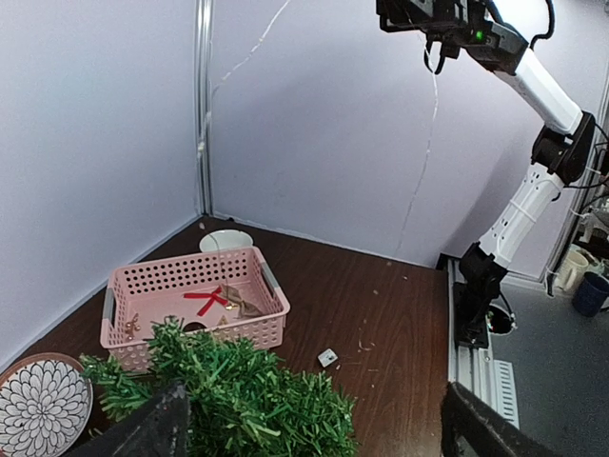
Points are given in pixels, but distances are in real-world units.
Report the point-to-point distance between the spot at pixel <301, 23> and the spot at pixel <67, 427>.

920 millimeters.

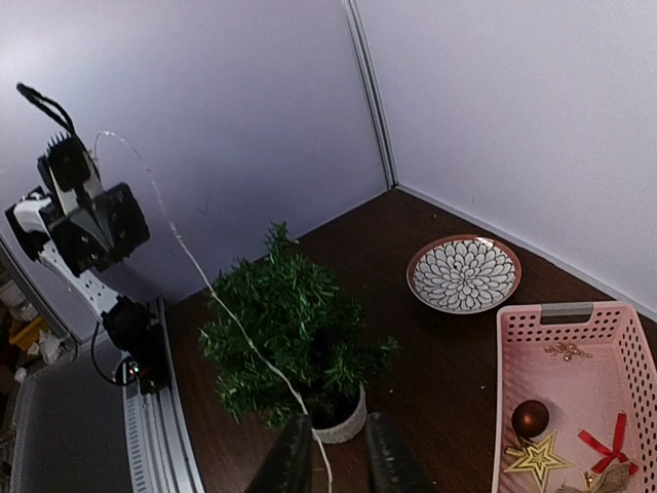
Report the point-to-point distance between the spot at pixel <107, 179> and the spot at pixel <116, 177>.

23 millimeters.

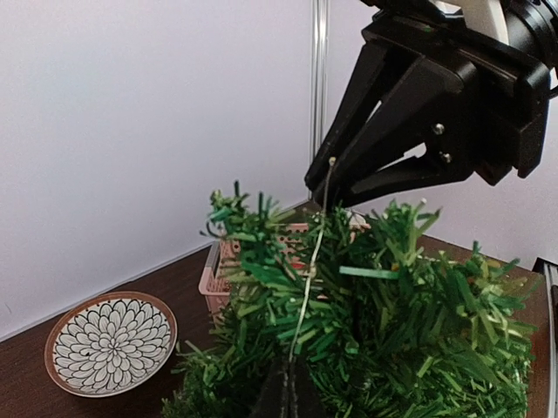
Report the point-to-point distance between the spot at pixel <370, 62> and the spot at pixel <161, 73>.

503 millimeters.

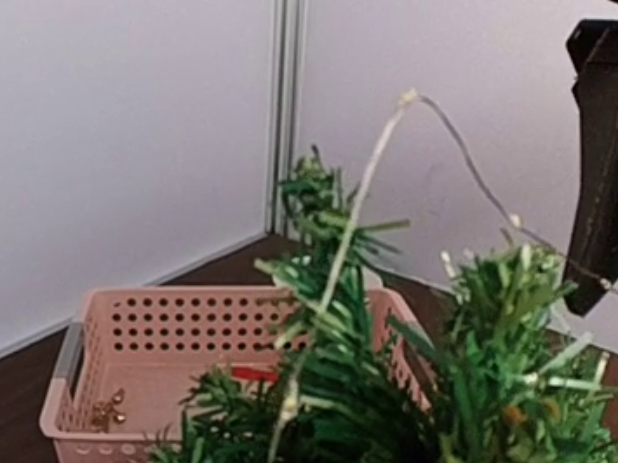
Report the point-to-point distance between the spot at pixel <554, 169> and the spot at pixel <275, 115>.

417 millimeters.

